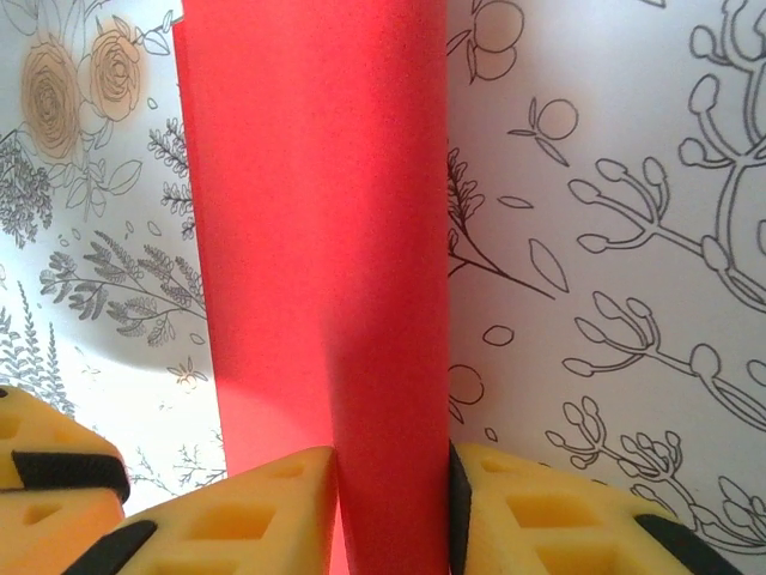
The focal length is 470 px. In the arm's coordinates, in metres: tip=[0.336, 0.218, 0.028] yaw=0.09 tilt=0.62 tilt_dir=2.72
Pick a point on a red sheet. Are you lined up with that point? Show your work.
Red sheet: pixel (315, 107)
Where the gripper would land if it went straight down: (392, 465)
Error right in the picture ~ -0.012 m
Error up in the picture ~ 0.068 m
Picture right, in the arm's axes = (cos(yaw), sin(yaw)) = (cos(0.09), sin(0.09)) = (0.996, 0.090)
Picture up, in the arm's axes = (-sin(yaw), cos(yaw)) = (-0.090, 0.996)
Move = error right * picture right + error up * picture up = -0.012 * (0.996, 0.090) + 0.068 * (-0.090, 0.996) = (-0.018, 0.067) m
Target = tip + move = (0.336, 0.218) + (-0.018, 0.067) = (0.318, 0.285) m
Length of the move = sqrt((-0.018)**2 + 0.067**2) = 0.069 m
Lined up (within 0.02 m)? 0.069 >= 0.02, so no
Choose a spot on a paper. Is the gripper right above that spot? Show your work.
Paper: pixel (104, 318)
Where the gripper would land if it went straight down: (392, 465)
Error right in the picture ~ -0.130 m
Error up in the picture ~ 0.015 m
Picture right, in the arm's axes = (cos(yaw), sin(yaw)) = (cos(0.09), sin(0.09)) = (0.996, 0.090)
Picture up, in the arm's axes = (-sin(yaw), cos(yaw)) = (-0.090, 0.996)
Move = error right * picture right + error up * picture up = -0.130 * (0.996, 0.090) + 0.015 * (-0.090, 0.996) = (-0.131, 0.003) m
Target = tip + move = (0.336, 0.218) + (-0.131, 0.003) = (0.205, 0.221) m
Length of the move = sqrt((-0.131)**2 + 0.003**2) = 0.131 m
Lined up (within 0.02 m)? 0.131 >= 0.02, so no
